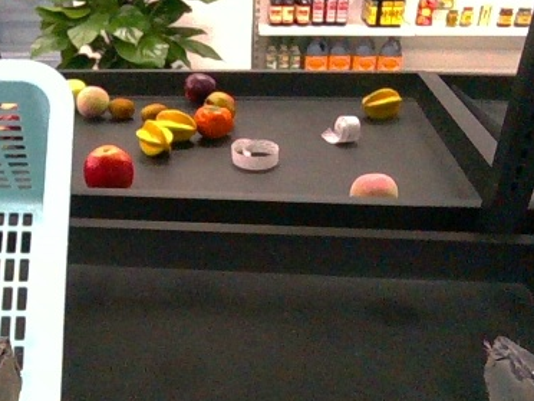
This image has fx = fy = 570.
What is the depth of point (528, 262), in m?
0.790
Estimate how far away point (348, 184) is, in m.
1.066
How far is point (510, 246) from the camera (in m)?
0.785
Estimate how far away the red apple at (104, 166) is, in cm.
100.6
